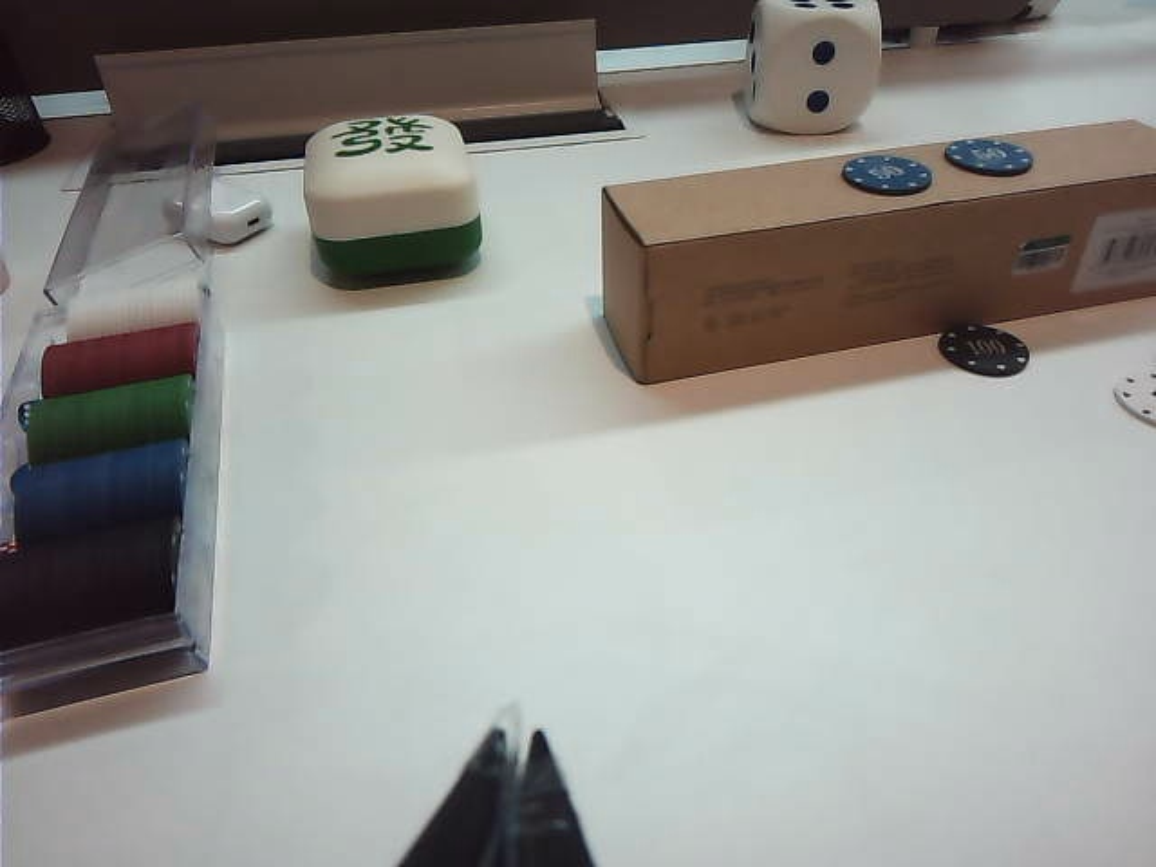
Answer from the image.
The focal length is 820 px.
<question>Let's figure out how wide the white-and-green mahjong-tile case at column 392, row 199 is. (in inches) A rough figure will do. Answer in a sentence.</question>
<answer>The estimated width of the white-and-green mahjong-tile case at column 392, row 199 is 3 in.</answer>
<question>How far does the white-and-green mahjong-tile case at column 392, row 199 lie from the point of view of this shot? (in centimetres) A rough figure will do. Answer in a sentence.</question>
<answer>The z-distance from the camera to the white-and-green mahjong-tile case at column 392, row 199 is 41 cm.</answer>
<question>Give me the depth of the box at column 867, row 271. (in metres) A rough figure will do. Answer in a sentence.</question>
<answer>Along the camera's viewing axis, the box at column 867, row 271 is 0.36 m out.</answer>
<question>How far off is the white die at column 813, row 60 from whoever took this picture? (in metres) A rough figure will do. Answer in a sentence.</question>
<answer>In this image, the depth of the white die at column 813, row 60 is roughly 0.56 m.</answer>
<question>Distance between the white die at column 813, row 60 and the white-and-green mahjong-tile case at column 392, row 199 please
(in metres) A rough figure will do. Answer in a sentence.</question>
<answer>The distance from the white die at column 813, row 60 to the white-and-green mahjong-tile case at column 392, row 199 is 0.32 m.</answer>
